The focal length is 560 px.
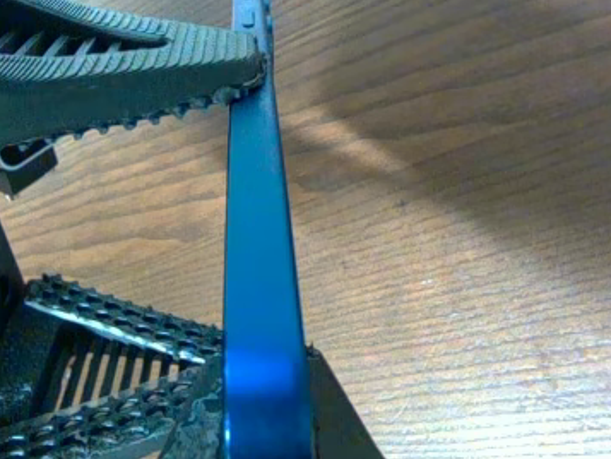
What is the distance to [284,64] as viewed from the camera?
0.976 feet

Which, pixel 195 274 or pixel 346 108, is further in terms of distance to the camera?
pixel 195 274

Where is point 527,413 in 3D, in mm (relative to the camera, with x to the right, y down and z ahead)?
(82, 68, 218)

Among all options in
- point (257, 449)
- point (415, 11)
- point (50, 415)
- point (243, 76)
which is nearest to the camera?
point (257, 449)

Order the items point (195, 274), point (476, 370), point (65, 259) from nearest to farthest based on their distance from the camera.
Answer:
point (476, 370)
point (195, 274)
point (65, 259)

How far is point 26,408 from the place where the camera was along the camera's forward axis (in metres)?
0.130

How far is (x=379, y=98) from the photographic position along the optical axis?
0.878 feet

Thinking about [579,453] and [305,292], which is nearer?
[579,453]

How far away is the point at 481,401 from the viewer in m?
0.226

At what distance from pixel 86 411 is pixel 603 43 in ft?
0.744

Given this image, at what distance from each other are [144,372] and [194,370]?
0.054 feet

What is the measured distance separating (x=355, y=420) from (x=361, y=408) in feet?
0.601

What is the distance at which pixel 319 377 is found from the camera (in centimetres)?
8.4

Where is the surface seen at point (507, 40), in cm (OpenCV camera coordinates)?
(8.6, -8.2, 24.4)

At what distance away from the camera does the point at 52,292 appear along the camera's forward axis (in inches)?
6.07

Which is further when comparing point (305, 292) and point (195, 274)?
point (195, 274)

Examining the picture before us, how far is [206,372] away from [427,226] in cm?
17.5

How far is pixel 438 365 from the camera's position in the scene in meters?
0.236

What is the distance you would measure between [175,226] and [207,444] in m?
0.259

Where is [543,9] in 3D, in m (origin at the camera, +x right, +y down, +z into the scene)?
(0.099, -0.093, 0.239)

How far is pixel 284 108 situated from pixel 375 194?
7.2 centimetres

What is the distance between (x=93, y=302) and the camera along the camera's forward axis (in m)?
0.155

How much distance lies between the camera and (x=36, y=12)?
0.289 feet
